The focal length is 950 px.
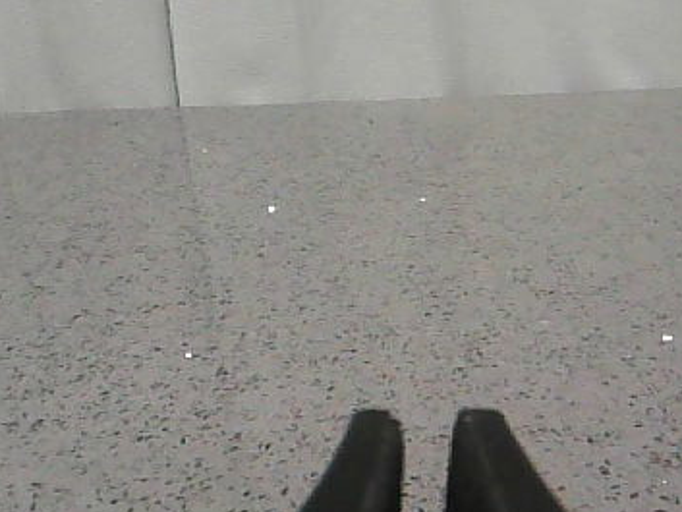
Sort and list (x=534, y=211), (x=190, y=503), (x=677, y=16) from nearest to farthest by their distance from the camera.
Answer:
(x=190, y=503)
(x=534, y=211)
(x=677, y=16)

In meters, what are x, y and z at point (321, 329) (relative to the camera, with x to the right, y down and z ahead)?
(-0.007, 0.027, 0.350)

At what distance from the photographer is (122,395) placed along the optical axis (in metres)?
0.320

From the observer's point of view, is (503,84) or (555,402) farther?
(503,84)

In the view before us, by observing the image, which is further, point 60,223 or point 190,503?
point 60,223

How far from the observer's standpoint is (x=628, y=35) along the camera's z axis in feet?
1.995

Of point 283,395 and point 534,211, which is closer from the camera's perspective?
point 283,395

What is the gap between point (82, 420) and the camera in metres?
0.309

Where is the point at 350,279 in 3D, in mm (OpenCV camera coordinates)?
(4, 9, 385)

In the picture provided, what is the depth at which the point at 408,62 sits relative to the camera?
0.627 meters

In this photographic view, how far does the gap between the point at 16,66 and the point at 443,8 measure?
0.929 feet

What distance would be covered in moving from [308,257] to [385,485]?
1.036 ft

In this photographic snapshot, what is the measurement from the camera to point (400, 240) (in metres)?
0.417

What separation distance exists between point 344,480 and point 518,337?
246mm

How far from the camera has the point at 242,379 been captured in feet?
1.059

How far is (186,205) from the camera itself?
0.475m

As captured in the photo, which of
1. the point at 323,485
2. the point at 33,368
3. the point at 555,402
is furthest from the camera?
the point at 33,368

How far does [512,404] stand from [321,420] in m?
0.059

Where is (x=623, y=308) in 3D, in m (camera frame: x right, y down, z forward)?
(0.104, 0.019, 0.345)

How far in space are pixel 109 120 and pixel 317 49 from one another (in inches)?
5.57

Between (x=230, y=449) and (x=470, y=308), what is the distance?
11.1 centimetres

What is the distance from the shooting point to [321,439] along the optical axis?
287 millimetres

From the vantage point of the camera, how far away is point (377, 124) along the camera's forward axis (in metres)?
0.579
